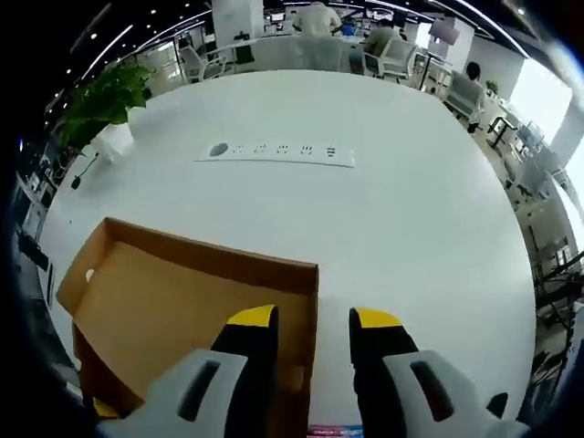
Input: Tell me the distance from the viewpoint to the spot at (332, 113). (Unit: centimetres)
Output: 39.4
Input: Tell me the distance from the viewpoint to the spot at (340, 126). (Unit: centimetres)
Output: 36.4
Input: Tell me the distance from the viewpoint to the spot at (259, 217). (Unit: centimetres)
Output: 24.9
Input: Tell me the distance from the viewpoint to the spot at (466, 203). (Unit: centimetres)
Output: 26.6
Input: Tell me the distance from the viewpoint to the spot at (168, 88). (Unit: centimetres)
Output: 242.7
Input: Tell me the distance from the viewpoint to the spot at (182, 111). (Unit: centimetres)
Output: 45.8
